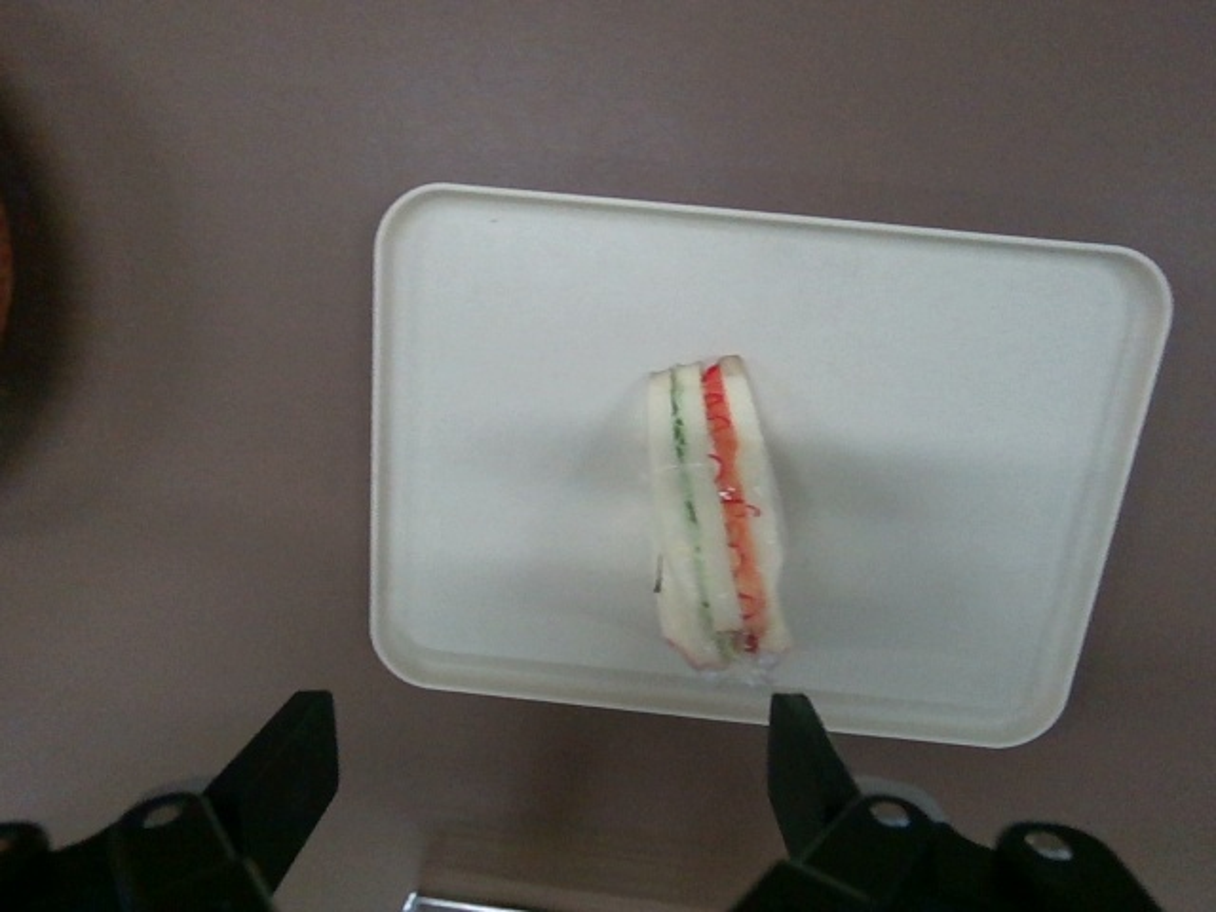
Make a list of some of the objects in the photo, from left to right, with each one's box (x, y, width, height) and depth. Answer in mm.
1. white tray: [370, 184, 802, 563]; 370 mm
2. wrapped sandwich: [648, 355, 142, 314]; 312 mm

